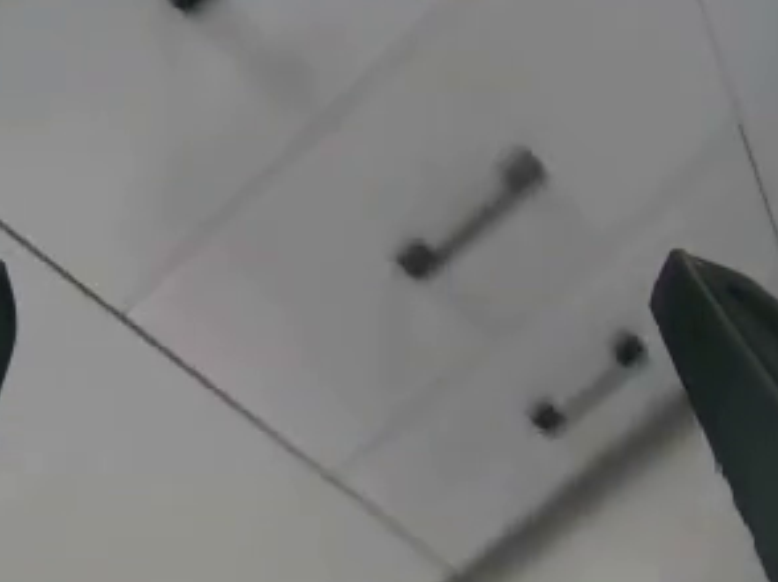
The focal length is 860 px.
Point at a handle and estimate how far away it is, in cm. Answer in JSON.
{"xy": [422, 257], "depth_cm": 52.6}
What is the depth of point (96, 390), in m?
0.50
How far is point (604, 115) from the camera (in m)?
0.53
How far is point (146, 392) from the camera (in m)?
0.52
